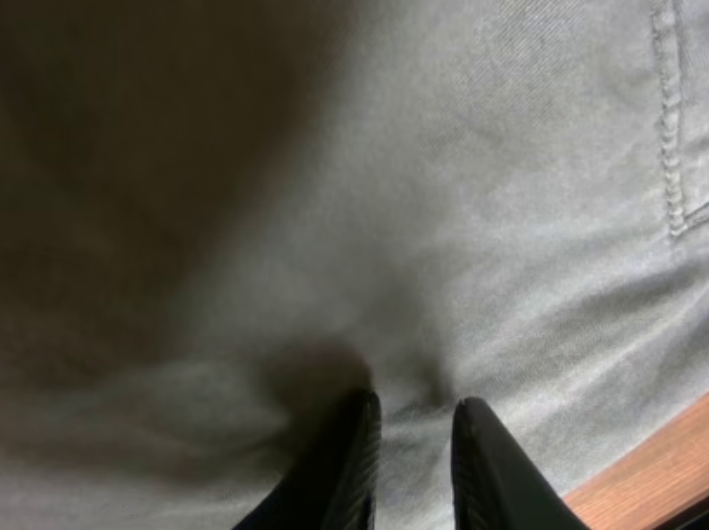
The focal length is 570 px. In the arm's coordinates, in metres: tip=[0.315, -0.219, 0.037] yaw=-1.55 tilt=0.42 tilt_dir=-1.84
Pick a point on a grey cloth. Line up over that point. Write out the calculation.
Grey cloth: pixel (427, 151)
Where the gripper would land: (356, 301)
Error right in the image ≈ 0.017 m
Error up in the image ≈ 0.031 m
Image right, in the arm's axes = (cos(yaw), sin(yaw)) = (cos(-1.55), sin(-1.55)) = (0.021, -1.000)
Image up, in the arm's axes = (-sin(yaw), cos(yaw)) = (1.000, 0.021)
Move = error right × image right + error up × image up = 0.017 × (0.021, -1.000) + 0.031 × (1.000, 0.021) = (0.031, -0.016) m
New position = tip + move = (0.315, -0.219) + (0.031, -0.016) = (0.346, -0.235) m
Length of the move = √(0.031² + (-0.016)²) = 0.035 m
Lined up already (within 0.02 m)? 0.035 ≥ 0.02, so no
